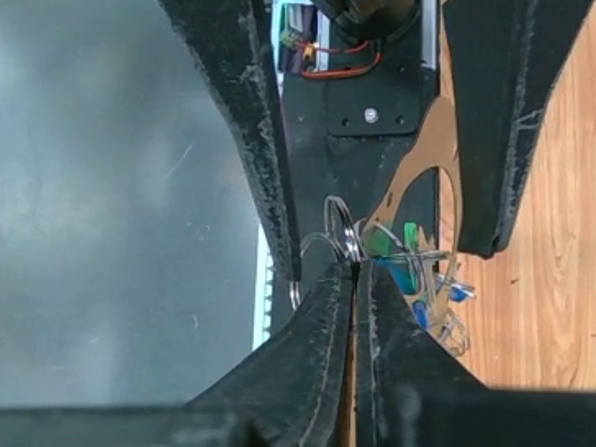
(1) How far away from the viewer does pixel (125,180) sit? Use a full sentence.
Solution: Pixel (125,180) appears at a camera distance of 56.4 cm.
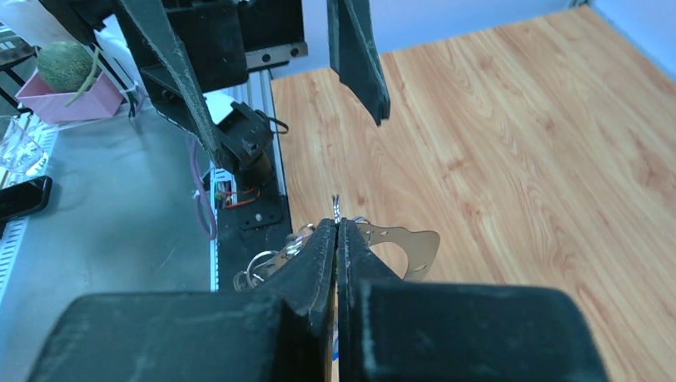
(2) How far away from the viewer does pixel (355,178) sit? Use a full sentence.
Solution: Pixel (355,178) appears at a camera distance of 59.7 cm.
